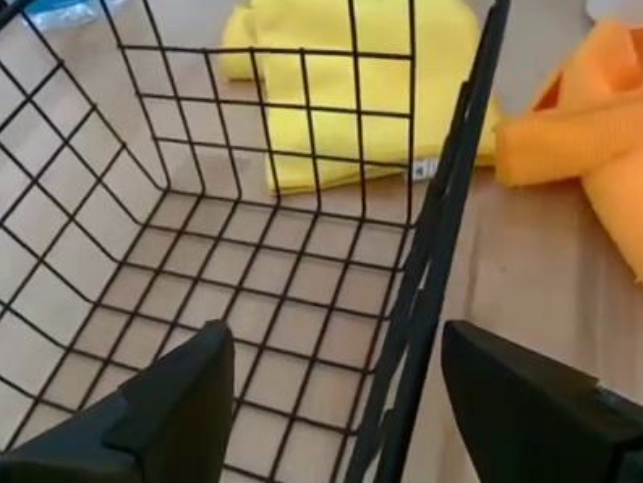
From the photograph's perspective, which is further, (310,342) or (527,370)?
(310,342)

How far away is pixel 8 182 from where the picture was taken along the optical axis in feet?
1.218

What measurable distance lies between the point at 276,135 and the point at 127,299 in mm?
143

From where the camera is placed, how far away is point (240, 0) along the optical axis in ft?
1.558

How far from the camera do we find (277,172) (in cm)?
32.8

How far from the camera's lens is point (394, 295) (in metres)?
0.272

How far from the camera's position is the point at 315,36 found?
36.6 cm

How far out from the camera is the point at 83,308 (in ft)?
0.957

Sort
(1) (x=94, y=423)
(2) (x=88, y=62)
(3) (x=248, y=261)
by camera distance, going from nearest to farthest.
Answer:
(1) (x=94, y=423), (3) (x=248, y=261), (2) (x=88, y=62)

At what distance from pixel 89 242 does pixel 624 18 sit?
14.77 inches

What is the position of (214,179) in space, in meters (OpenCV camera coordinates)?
(-0.071, -0.041, 0.346)

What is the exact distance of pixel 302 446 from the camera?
0.229 meters

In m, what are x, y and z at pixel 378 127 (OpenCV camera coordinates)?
(0.033, -0.068, 0.320)

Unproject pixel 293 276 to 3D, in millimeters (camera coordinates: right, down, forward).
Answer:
(-15, 19, 286)

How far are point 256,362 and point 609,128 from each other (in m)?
0.204

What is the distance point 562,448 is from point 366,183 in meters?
0.262

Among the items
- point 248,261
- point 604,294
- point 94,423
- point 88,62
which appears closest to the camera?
point 94,423

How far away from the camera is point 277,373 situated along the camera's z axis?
0.828 ft

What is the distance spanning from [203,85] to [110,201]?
124 millimetres

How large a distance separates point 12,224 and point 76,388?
0.485 feet

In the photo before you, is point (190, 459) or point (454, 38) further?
point (454, 38)

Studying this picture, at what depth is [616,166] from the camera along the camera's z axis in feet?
0.872

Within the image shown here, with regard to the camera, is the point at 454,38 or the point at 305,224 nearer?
the point at 305,224
